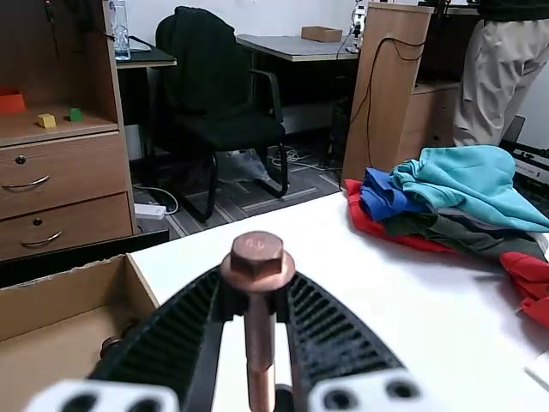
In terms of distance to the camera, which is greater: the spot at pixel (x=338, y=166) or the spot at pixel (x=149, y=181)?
The spot at pixel (x=338, y=166).
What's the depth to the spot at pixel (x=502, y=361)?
34.9 centimetres.
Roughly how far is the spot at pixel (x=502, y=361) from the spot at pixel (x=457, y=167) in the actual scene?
27.6 centimetres.
